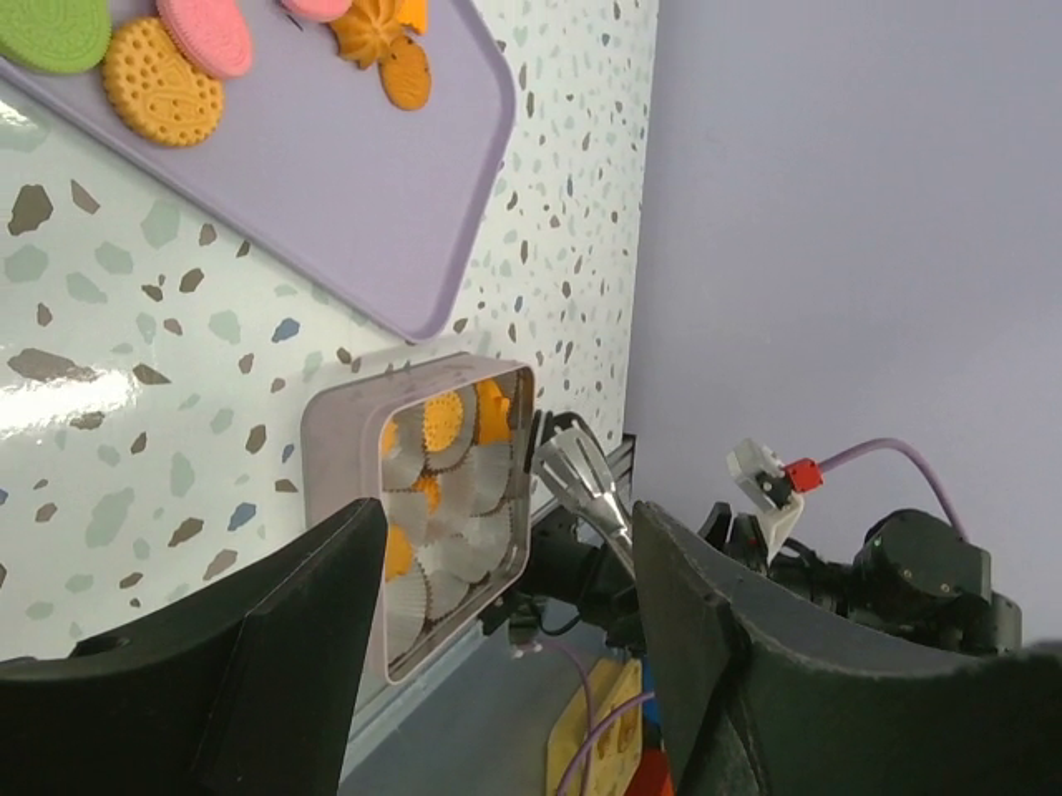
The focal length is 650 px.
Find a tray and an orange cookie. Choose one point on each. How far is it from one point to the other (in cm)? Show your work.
Tray: pixel (362, 191), depth ≈ 37.8 cm
Orange cookie: pixel (160, 95), depth ≈ 25.7 cm
Difference in the image plane ≈ 4.8 cm
Depth difference = 37.8 - 25.7 = 12.1 cm
Distance = √(difference in the image plane² + depth difference²) = √(4.8² + 12.1²) = 13.0 cm
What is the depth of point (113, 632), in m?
0.076
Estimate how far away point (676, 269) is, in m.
0.836
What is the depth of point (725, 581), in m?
0.094
